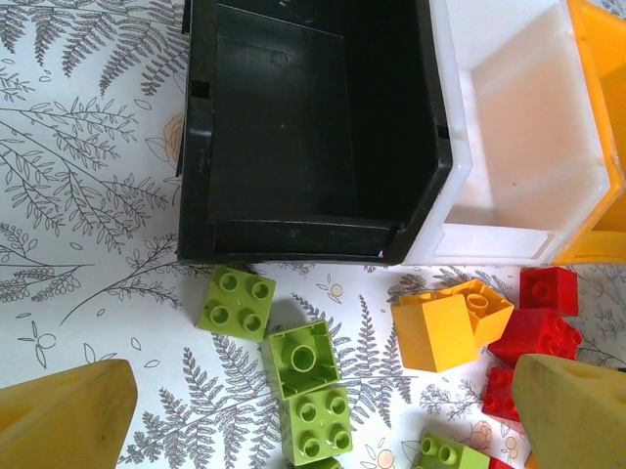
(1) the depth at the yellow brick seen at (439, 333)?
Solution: 213 mm
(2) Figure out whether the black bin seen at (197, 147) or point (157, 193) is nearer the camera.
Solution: the black bin seen at (197, 147)
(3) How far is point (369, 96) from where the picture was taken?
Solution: 241 mm
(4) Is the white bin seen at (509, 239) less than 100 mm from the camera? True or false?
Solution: false
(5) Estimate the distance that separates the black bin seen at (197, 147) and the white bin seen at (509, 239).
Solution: 194 mm
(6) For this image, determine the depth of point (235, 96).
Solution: 228 mm
